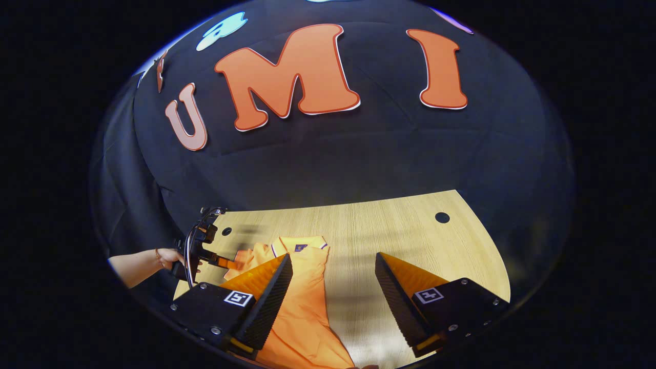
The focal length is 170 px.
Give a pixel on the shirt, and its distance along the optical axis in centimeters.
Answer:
[302, 307], 27.7 centimeters

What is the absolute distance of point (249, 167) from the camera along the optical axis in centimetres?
51.5

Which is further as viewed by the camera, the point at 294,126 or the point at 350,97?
the point at 294,126

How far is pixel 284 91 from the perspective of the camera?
0.326m

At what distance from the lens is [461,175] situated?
0.452 m

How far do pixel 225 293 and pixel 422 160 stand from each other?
53.7 centimetres

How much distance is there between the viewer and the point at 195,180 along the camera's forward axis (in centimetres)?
58.6

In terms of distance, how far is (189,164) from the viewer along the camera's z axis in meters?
0.518

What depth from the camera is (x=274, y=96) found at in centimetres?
33.4

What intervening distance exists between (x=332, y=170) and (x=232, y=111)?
0.374m

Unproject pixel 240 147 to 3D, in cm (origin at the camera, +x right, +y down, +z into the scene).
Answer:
(-28.3, -15.1, 45.6)

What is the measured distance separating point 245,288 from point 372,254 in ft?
1.260

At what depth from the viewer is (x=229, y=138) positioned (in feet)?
1.411

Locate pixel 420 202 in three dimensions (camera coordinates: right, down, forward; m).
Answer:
(0.328, 0.056, 0.521)

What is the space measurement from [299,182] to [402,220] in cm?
37.0

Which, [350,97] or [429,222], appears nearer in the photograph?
[350,97]

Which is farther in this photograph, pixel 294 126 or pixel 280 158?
pixel 280 158

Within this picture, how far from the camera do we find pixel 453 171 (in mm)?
447
